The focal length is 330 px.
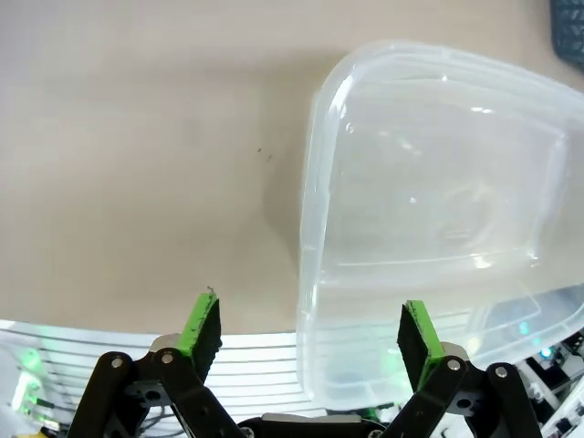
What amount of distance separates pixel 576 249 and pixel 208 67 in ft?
1.617

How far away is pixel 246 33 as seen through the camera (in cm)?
18.3

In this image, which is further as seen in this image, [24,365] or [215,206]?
[24,365]

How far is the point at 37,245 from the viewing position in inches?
8.23

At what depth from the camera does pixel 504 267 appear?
31.0cm

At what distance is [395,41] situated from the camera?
0.654 feet

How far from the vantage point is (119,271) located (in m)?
0.232

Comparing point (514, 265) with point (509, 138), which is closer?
point (509, 138)

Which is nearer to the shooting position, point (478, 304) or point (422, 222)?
point (422, 222)

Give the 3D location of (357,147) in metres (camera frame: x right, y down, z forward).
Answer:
(0.046, -0.054, 0.227)

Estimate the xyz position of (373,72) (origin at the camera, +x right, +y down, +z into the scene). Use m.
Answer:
(0.056, -0.104, 0.207)

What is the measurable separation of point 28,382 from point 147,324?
42.3cm

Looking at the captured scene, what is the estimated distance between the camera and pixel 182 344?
102mm

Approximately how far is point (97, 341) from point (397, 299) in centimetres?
43.2

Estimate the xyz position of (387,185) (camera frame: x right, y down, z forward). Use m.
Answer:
(0.072, -0.029, 0.243)

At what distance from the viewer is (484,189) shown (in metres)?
0.263

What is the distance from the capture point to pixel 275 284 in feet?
0.855

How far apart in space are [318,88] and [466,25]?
5.37 inches

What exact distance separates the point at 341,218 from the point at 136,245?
15.5 cm

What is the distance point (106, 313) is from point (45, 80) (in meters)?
0.191

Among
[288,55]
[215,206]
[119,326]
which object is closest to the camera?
[288,55]

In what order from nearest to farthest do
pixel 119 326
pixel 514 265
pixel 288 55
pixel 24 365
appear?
pixel 288 55 < pixel 119 326 < pixel 514 265 < pixel 24 365

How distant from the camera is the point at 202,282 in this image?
248 mm
